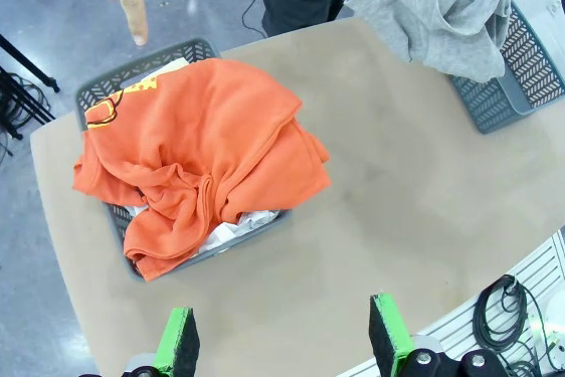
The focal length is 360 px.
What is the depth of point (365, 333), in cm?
55.1
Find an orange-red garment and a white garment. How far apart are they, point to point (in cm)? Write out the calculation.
Orange-red garment: pixel (203, 151), depth: about 43.6 cm
White garment: pixel (244, 229), depth: about 45.3 cm
Gap across the image: about 10.8 cm
Depth gap = 45.3 - 43.6 = 1.7 cm
Straight-line distance = sqrt(gap across the image^2 + depth gap^2) = sqrt(10.8^2 + 1.7^2) = 10.9 cm
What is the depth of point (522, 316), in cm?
70.9
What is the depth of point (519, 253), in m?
0.60
